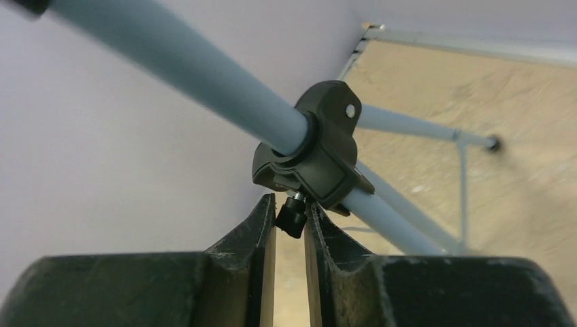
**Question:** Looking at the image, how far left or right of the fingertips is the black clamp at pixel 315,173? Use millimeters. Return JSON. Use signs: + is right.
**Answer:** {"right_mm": 10}

